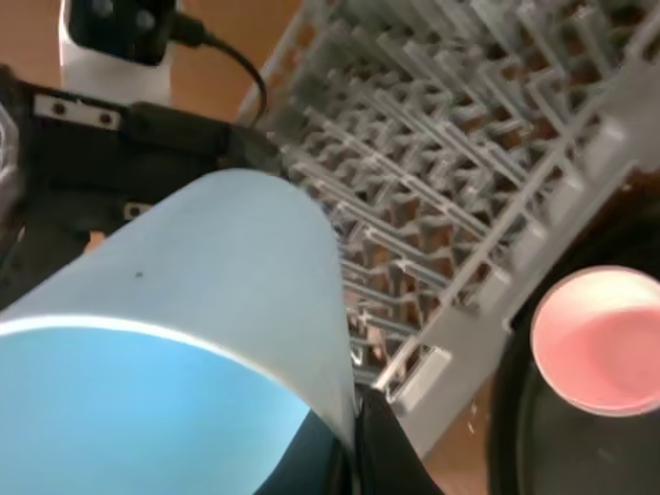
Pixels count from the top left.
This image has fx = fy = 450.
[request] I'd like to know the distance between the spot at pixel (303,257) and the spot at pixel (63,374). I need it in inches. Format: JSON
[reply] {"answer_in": 2.4}
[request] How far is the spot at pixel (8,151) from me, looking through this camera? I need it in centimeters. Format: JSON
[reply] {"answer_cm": 16.4}
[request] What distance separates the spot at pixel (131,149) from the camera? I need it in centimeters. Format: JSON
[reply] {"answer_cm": 23.1}
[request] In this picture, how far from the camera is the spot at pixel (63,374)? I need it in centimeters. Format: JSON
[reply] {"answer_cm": 10.5}
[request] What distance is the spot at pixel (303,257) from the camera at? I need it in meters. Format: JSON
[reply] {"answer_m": 0.110}
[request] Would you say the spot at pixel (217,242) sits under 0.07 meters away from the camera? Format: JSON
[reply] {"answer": false}
